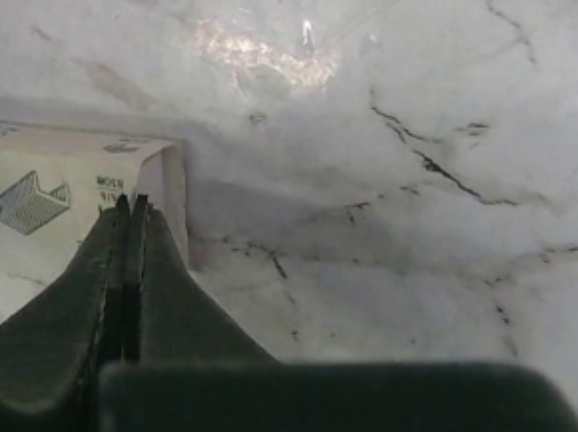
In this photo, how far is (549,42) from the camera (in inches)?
5.04

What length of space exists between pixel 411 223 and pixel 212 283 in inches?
1.81

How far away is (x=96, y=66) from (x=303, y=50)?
46 mm

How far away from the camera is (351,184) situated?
0.149 m

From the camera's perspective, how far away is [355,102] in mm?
143

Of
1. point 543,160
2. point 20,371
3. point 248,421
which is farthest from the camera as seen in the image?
point 543,160

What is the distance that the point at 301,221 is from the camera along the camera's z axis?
0.511 ft

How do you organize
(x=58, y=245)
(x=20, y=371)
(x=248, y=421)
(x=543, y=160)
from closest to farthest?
1. (x=248, y=421)
2. (x=20, y=371)
3. (x=543, y=160)
4. (x=58, y=245)

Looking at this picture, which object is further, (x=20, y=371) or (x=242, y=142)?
(x=242, y=142)

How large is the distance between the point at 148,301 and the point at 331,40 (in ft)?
0.209

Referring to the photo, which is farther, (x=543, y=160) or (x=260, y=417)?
(x=543, y=160)

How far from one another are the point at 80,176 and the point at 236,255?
0.120 feet

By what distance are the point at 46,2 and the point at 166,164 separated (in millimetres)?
44

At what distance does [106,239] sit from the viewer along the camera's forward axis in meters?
0.126

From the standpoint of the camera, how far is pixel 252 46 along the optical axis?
14.5cm

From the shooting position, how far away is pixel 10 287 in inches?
7.63

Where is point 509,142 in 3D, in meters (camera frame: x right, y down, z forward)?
(0.036, -0.013, 0.136)

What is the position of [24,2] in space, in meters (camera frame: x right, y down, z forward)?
(-0.057, -0.046, 0.159)

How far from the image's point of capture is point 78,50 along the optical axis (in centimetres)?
15.9

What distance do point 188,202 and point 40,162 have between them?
3.2cm

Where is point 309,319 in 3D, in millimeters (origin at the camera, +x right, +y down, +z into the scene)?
(4, 21, 164)

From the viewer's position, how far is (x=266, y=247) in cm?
16.1

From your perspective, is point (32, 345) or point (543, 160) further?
point (543, 160)
